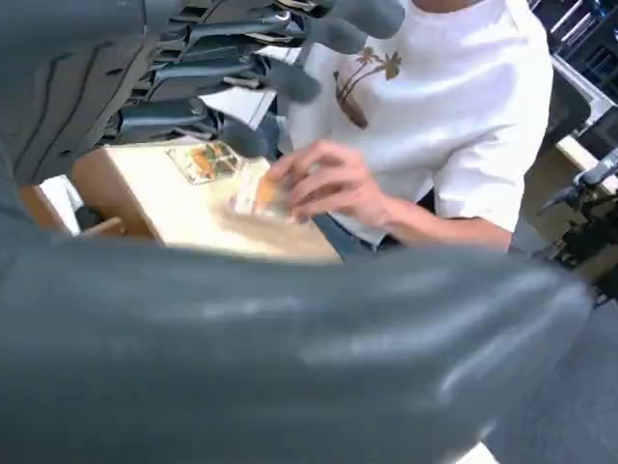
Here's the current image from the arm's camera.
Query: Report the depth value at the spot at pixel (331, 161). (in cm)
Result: Looks like 44.3 cm.
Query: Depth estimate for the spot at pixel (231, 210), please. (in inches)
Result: The depth is 17.8 in.
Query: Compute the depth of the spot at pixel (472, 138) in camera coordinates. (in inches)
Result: It's 24.2 in away.
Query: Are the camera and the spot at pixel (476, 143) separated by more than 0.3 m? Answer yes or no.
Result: yes
